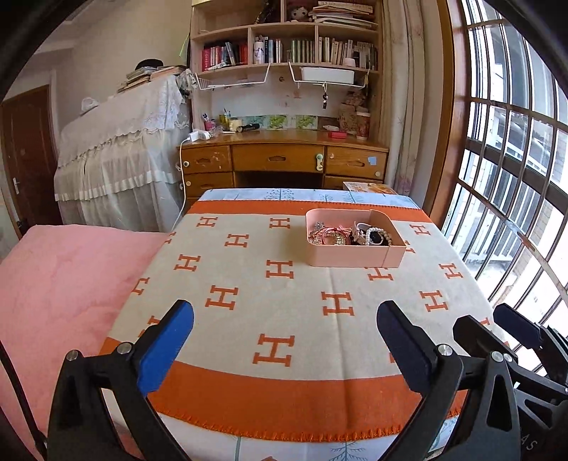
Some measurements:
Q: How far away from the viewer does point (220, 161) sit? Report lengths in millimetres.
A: 1115 mm
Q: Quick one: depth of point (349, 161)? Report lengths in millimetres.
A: 1048 mm
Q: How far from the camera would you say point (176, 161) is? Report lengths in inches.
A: 45.2 in
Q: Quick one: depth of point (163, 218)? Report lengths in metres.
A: 1.227 m
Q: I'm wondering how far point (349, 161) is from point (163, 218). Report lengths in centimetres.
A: 114.6 cm
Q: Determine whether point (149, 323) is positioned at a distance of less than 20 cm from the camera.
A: No
